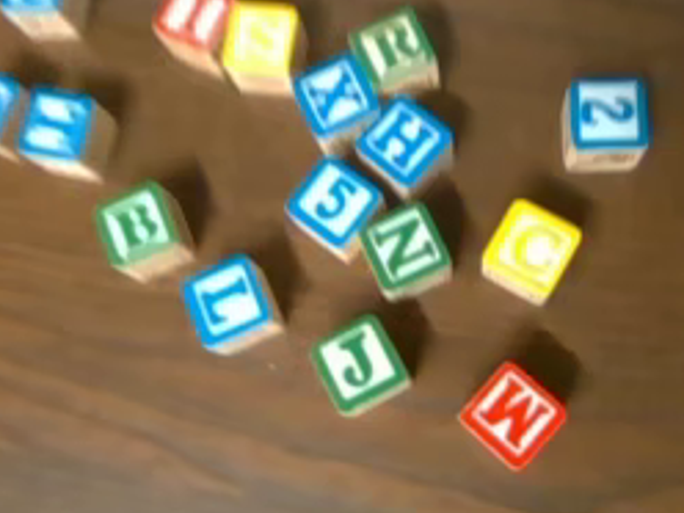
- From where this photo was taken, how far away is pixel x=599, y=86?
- 36.3cm
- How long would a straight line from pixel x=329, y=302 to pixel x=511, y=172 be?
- 9.8cm
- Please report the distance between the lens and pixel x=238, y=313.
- 36.6cm
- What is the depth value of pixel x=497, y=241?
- 35.6cm
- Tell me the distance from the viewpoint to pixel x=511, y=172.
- 39.3cm
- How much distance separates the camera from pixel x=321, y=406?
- 38.5cm
